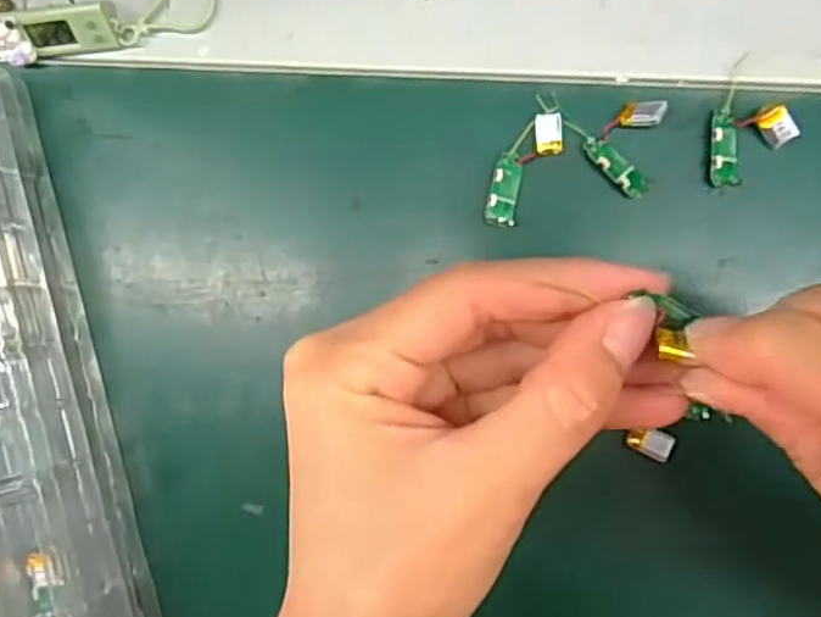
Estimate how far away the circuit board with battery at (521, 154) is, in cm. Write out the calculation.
Opposite edges: (559, 109), (484, 222)
True size ≈ 5.2 cm
Apparent size = √((559 − 484)² + (222 − 109)²) = 136 px
Focal length ≈ 760 px
Depth = focal length × true size / apparent size = 760 × 5.2 / 136 = 29.1 cm
